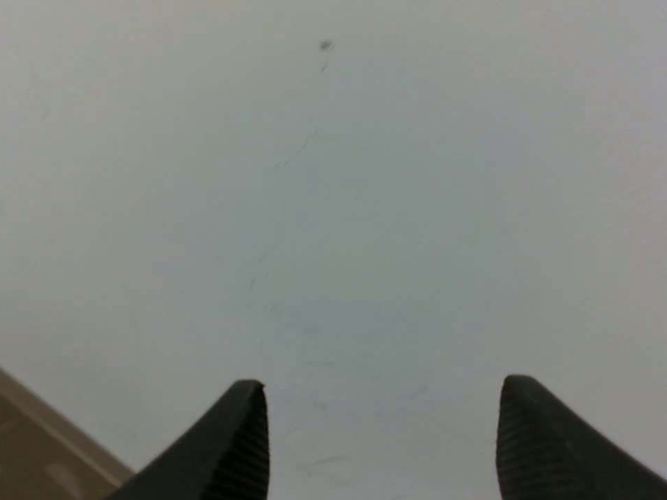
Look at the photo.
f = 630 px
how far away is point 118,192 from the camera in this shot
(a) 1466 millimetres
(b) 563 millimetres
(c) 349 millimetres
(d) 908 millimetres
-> c
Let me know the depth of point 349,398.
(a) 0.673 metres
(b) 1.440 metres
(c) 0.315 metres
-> c
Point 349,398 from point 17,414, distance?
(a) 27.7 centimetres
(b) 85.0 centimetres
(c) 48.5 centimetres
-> a
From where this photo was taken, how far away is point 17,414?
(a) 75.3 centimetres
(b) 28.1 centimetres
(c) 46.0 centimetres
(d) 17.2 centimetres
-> c
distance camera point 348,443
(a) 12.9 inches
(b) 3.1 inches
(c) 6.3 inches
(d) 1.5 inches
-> a
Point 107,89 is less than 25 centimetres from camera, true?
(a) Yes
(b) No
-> b
